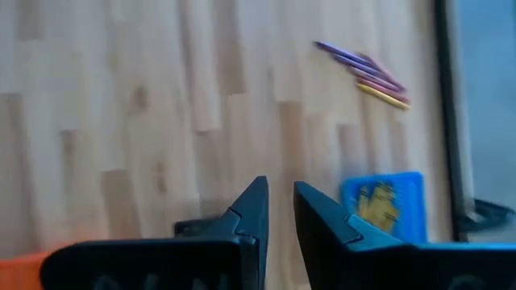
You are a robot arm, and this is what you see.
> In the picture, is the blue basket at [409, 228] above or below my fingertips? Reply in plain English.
In the picture, the blue basket at [409, 228] is below the fingertips.
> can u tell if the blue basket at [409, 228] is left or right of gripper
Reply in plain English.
In this image, the blue basket at [409, 228] sits on the gripper's right.
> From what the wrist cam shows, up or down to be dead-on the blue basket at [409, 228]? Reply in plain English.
In this camera frame, the fingers aim at the blue basket at [409, 228] once they move down.
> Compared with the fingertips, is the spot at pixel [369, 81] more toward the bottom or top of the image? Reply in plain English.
The spot at pixel [369, 81] is nearer the top of the image than the fingertips.
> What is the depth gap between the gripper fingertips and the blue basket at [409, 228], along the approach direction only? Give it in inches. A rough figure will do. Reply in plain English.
Looking down the gripper's axis, the fingertips are behind the blue basket at [409, 228] by 9 inches.
